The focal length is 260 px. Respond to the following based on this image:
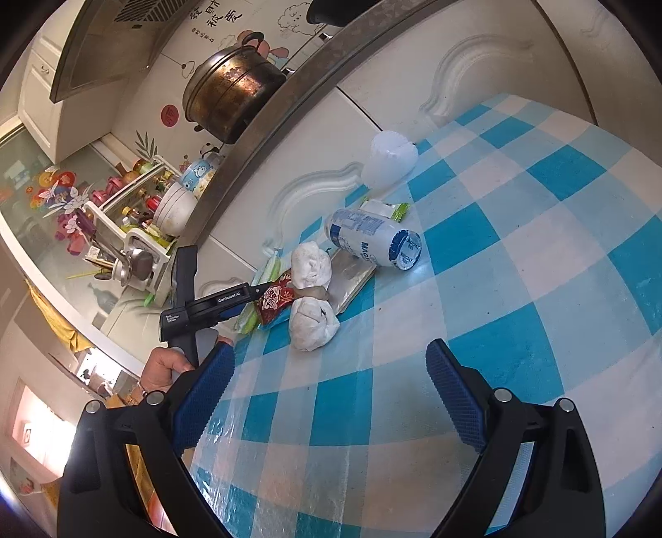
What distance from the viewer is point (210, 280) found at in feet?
2.107

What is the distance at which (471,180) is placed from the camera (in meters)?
0.206

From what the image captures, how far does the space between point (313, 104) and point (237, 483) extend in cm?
49.9

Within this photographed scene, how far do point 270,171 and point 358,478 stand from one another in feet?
1.466

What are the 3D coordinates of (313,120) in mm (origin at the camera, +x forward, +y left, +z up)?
(350, 31, 243)

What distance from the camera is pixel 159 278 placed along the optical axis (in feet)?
2.147

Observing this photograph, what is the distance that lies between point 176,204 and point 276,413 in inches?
21.40

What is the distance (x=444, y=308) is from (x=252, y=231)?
448 millimetres

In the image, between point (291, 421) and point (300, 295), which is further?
point (300, 295)

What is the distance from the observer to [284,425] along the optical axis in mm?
192

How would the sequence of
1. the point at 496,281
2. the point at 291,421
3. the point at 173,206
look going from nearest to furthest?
the point at 496,281 → the point at 291,421 → the point at 173,206

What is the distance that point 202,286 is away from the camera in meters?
0.662

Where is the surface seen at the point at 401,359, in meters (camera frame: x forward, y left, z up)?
(0.156, -0.045, -0.056)

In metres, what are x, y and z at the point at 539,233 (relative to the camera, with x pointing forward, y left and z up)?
(0.123, -0.133, 0.027)

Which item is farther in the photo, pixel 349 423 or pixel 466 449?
pixel 349 423

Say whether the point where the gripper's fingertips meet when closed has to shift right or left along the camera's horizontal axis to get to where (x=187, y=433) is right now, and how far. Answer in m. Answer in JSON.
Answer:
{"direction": "left", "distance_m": 0.050}

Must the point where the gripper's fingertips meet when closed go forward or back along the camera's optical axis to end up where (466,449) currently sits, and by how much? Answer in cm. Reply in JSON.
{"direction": "back", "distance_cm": 4.0}

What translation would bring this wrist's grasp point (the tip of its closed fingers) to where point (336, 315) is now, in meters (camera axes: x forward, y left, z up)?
(0.100, -0.002, 0.000)

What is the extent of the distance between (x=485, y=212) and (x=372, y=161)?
16.2 centimetres

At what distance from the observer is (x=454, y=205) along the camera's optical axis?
20.5cm

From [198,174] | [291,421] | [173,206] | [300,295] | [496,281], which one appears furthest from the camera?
[198,174]

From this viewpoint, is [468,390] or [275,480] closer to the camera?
[468,390]

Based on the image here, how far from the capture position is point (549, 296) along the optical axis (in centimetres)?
10.0

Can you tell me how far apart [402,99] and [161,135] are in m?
1.083

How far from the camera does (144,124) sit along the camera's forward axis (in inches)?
30.74

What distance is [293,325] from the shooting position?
21.4 cm

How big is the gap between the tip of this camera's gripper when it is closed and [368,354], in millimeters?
61
